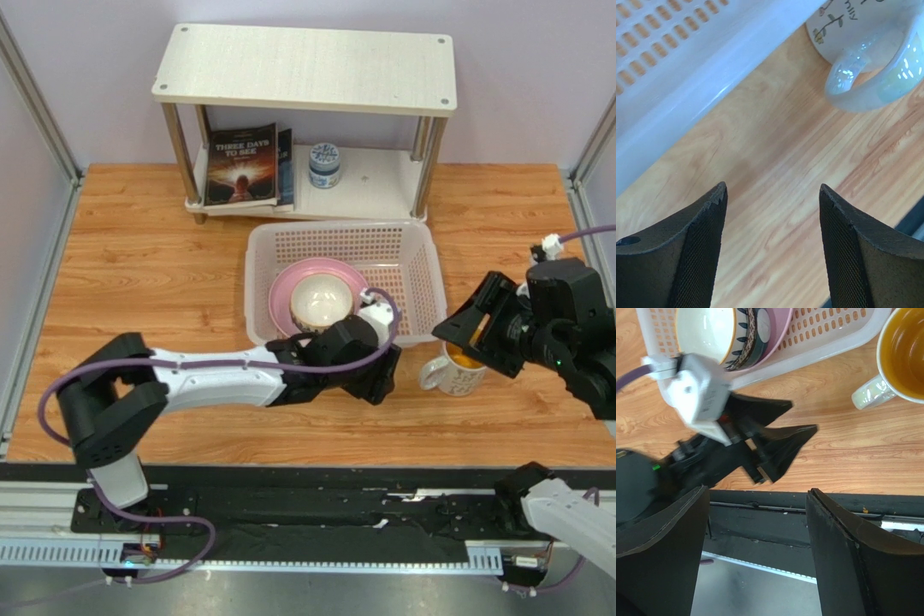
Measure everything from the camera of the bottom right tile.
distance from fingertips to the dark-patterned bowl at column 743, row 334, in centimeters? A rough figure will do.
25

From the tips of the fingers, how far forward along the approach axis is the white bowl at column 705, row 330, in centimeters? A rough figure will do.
28

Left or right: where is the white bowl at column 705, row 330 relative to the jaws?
left

